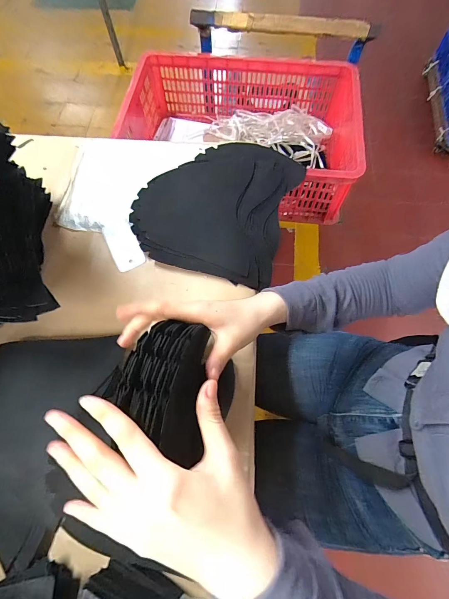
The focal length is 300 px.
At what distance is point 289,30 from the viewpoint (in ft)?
2.510

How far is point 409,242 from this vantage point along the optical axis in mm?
1544

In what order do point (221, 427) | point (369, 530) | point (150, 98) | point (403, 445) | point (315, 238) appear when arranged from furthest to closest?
point (315, 238)
point (150, 98)
point (369, 530)
point (403, 445)
point (221, 427)

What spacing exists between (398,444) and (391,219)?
1406 millimetres

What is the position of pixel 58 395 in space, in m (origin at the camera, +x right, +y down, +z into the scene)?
(-0.240, 0.139, 0.434)

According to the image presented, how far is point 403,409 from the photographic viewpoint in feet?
1.325

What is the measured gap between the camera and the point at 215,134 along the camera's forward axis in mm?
892

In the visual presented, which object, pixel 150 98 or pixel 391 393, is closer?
pixel 391 393

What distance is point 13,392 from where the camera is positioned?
431mm

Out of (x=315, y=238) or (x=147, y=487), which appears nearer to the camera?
(x=147, y=487)

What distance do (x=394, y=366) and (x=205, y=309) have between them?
1.030ft

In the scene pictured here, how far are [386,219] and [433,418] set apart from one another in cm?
147.7

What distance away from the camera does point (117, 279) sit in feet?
1.726

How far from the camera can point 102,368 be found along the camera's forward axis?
0.446 m

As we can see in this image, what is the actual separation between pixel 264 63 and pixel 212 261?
2.213ft

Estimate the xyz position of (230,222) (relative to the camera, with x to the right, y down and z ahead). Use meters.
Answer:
(0.011, -0.137, 0.535)

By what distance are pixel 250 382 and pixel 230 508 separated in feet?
0.851

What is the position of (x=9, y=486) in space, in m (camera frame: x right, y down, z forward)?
(-0.280, 0.243, 0.392)

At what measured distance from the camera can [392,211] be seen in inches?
59.10

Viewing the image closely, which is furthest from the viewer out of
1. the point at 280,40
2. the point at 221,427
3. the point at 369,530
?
the point at 280,40

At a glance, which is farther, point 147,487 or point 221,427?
point 221,427

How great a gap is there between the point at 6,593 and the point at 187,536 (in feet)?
0.945

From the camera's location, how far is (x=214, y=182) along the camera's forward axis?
557mm
